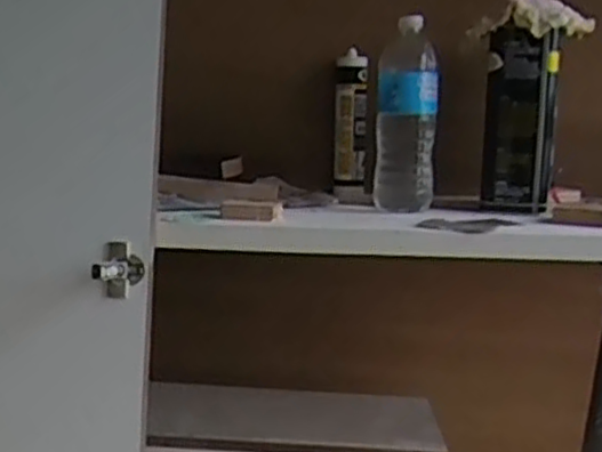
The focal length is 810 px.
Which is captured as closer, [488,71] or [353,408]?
[488,71]

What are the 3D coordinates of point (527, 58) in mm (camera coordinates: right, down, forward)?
(284, -210, 1021)

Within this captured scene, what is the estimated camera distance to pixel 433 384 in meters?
1.333

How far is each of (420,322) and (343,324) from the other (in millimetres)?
140

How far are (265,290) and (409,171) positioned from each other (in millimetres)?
427

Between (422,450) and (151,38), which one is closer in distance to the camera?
(151,38)

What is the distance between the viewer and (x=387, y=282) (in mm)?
1260

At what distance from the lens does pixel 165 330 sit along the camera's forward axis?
1485 mm

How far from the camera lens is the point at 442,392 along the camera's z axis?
133.5cm

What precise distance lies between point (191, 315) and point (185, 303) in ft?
0.086

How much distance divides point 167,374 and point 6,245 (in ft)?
2.092

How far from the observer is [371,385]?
4.557 feet

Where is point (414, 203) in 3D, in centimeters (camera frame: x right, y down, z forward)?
(15.0, -2.9, 107.2)

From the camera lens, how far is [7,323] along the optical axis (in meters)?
0.966

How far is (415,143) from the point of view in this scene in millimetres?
1055

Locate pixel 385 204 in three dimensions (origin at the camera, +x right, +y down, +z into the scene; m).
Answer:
(0.114, -0.028, 1.091)

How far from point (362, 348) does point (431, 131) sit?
44.8cm

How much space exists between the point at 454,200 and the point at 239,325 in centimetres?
48.0

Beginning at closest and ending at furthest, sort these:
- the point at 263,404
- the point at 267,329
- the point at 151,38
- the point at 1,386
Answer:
the point at 151,38 → the point at 1,386 → the point at 263,404 → the point at 267,329

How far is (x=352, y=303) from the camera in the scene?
1.318 m

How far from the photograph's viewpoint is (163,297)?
1.468 m

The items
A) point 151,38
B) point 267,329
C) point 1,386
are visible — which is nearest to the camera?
point 151,38

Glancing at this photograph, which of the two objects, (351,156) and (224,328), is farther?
(224,328)
